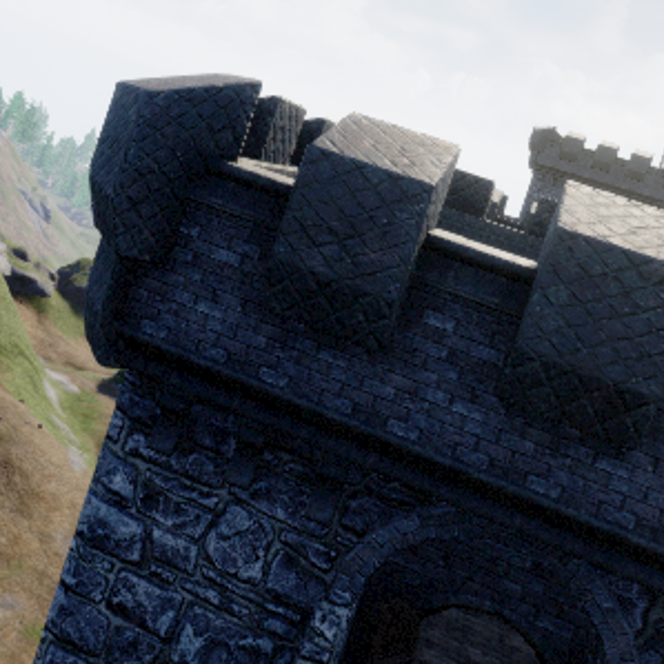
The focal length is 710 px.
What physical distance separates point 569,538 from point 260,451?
3415 millimetres

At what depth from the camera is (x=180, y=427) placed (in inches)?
346

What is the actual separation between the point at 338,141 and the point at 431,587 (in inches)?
228

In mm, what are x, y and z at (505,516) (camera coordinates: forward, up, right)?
(7660, -1789, 1795)

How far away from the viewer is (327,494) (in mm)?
8444

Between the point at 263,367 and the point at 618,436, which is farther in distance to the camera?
the point at 263,367

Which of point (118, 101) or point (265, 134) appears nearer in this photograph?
point (118, 101)

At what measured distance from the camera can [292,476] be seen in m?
8.64

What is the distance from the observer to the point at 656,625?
7.86 m

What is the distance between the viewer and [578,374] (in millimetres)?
6665

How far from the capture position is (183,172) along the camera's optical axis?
7751 millimetres

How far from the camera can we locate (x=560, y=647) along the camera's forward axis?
937 centimetres

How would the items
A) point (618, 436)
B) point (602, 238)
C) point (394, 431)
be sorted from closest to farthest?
1. point (602, 238)
2. point (618, 436)
3. point (394, 431)

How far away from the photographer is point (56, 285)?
62805mm

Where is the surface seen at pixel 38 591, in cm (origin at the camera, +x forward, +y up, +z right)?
(2688, -827, -967)

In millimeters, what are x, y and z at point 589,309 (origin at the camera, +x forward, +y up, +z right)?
(6503, 235, 2392)

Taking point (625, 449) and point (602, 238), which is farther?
point (625, 449)

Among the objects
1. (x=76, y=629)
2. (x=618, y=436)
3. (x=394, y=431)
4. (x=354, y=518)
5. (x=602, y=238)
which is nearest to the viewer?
(x=602, y=238)

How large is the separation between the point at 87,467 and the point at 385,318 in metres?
31.4

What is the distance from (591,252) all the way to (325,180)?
2.64 m

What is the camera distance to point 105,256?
27.7ft

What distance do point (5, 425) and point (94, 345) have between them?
86.3 ft

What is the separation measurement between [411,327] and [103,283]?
3542 millimetres
